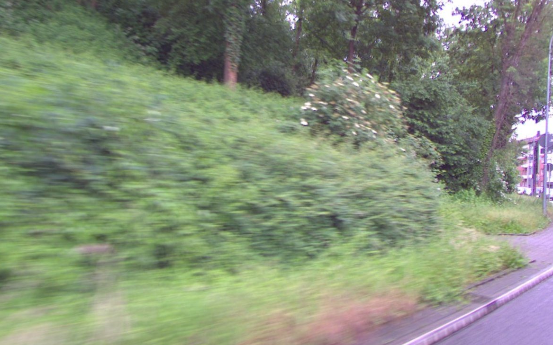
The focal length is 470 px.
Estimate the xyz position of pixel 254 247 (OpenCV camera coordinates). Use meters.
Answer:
(-0.27, 0.88, 5.67)

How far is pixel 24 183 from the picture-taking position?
406cm

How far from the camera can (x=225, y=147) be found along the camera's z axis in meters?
6.85

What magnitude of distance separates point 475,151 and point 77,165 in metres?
22.4

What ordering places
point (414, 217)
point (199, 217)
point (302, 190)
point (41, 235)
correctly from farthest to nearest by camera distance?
point (414, 217) > point (302, 190) > point (199, 217) > point (41, 235)

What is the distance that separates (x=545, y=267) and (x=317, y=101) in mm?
7571

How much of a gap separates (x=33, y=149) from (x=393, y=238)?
17.2 ft

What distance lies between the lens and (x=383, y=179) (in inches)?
283

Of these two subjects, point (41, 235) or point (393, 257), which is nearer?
point (41, 235)

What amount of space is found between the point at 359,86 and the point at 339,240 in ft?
30.2

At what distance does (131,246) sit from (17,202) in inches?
42.4

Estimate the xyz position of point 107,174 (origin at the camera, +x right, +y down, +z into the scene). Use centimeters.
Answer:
(-176, 2, 481)

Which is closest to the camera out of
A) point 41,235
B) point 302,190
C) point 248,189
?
point 41,235

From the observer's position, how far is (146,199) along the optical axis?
4.72 metres

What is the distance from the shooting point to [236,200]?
5747 mm

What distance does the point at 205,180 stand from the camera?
20.3 feet

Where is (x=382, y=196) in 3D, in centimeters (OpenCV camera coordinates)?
(172, 38, 776)

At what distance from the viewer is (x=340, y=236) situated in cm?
644

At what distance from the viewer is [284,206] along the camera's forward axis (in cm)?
606

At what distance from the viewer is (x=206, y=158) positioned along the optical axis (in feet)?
20.2

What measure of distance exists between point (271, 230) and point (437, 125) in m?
18.8

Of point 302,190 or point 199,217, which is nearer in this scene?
point 199,217

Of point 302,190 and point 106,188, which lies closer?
point 106,188
